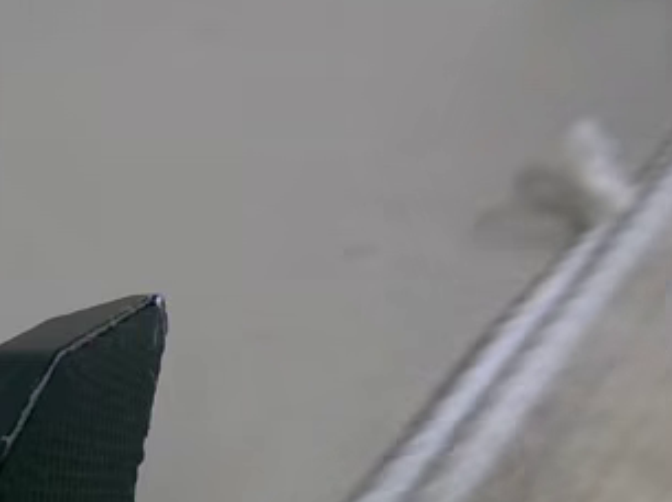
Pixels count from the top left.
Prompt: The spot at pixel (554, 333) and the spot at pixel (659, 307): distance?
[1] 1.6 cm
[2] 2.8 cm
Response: 2

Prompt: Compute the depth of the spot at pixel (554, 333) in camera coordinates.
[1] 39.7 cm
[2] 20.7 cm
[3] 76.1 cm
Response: 2

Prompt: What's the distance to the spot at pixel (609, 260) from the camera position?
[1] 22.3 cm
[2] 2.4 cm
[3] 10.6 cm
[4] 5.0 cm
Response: 1

